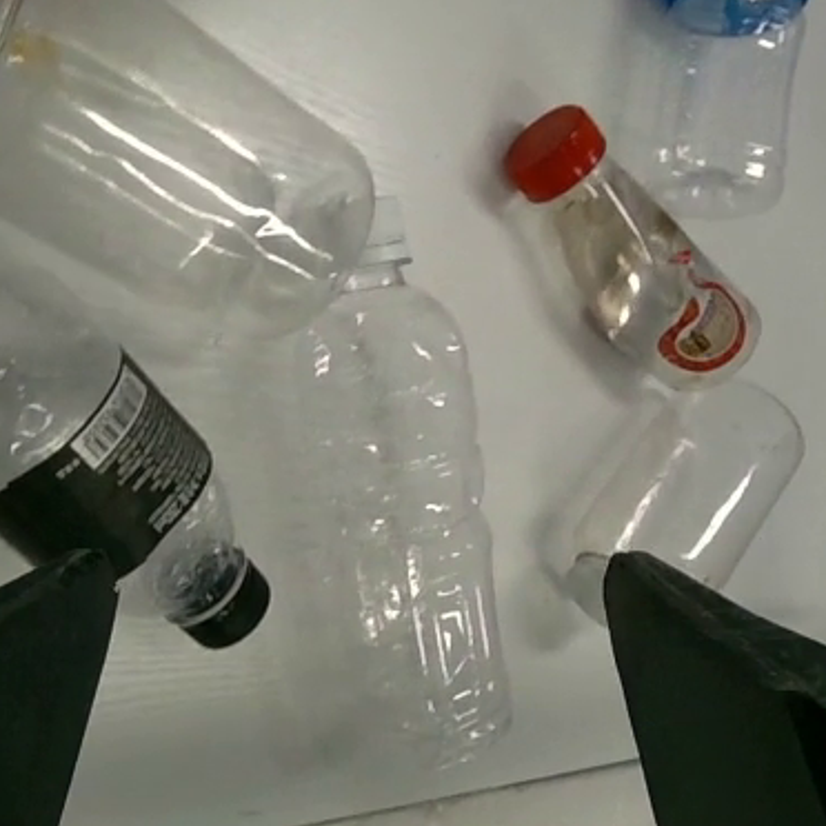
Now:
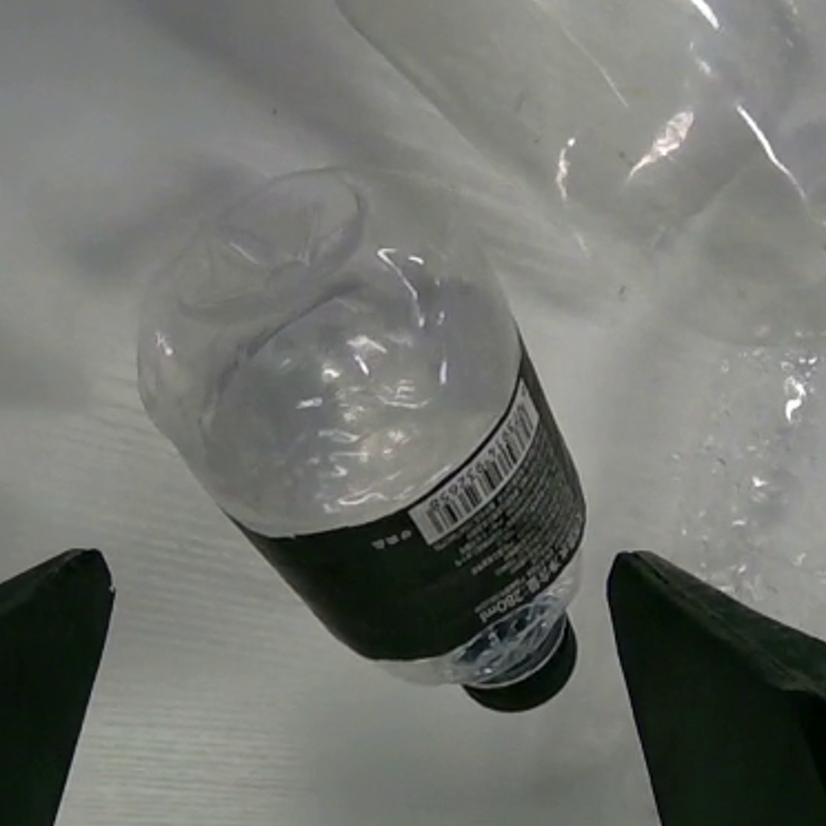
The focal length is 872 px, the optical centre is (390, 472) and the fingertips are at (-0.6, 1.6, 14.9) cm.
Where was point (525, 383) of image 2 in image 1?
[129, 367]
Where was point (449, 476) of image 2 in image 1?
[89, 419]
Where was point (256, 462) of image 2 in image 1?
out of view
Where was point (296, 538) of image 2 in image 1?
[7, 487]
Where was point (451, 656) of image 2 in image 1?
[150, 568]
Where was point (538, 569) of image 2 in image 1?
[183, 487]
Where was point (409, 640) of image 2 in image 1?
[113, 555]
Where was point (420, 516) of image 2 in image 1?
[80, 448]
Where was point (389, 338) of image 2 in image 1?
[25, 363]
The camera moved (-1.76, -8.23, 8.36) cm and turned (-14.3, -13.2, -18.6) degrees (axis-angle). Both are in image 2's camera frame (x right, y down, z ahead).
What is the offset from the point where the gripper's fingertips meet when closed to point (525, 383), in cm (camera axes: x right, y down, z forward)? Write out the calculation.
In image 1: (129, 367)
Lens distortion: small
Corrected for the turn = (129, 367) rotated by (14.3, 13.2, 18.6) degrees = (408, 96)
Disparity in y = 96 − 383 = -287 px
Pixels from centre = 96 − 472 = -376 px
Depth = (focal length × move down − pixels from centre × move ahead) ÷ disparity = (872 × (-8.23) − (-376) × 8.36) ÷ (-287) = (-7176.56 − (-3143.36)) ÷ (-287) = -4033.2 ÷ (-287) = 14.1 cm
Right of the camera = (x − centre x) × depth ÷ focal length = (525 − 390) × 14.1 ÷ 872 = 2.2 cm
Down from the camera = (y − centre y) × depth ÷ focal length = (383 − 472) × 14.1 ÷ 872 = -1.4 cm
From the fingertips = (right, down, depth) − fingertips = (2.2, -1.4, 14.1) − (-0.6, 1.6, 14.9) = (2.8, -3.0, -0.8) cm
Between the fingers? no
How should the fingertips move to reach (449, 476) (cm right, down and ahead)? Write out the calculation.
In image 1: (89, 419)
Lens distortion: small
Corrected for the turn = (89, 419) rotated by (14.3, 13.2, 18.6) degrees = (355, 139)
Disparity in y = 139 − 476 = -337 px
Pixels from centre = 139 − 472 = -333 px
Depth = (focal length × move down − pixels from centre × move ahead) ÷ disparity = (872 × (-8.23) − (-333) × 8.36) ÷ (-337) = (-7176.56 − (-2783.88)) ÷ (-337) = -4392.68 ÷ (-337) = 13.0 cm
Right of the camera = (x − centre x) × depth ÷ focal length = (449 − 390) × 13.0 ÷ 872 = 0.9 cm
Down from the camera = (y − centre y) × depth ÷ focal length = (476 − 472) × 13.0 ÷ 872 = 0.1 cm
From the fingertips = (right, down, depth) − fingertips = (0.9, 0.1, 13.0) − (-0.6, 1.6, 14.9) = (1.5, -1.5, -1.9) cm
Between the fingers? no
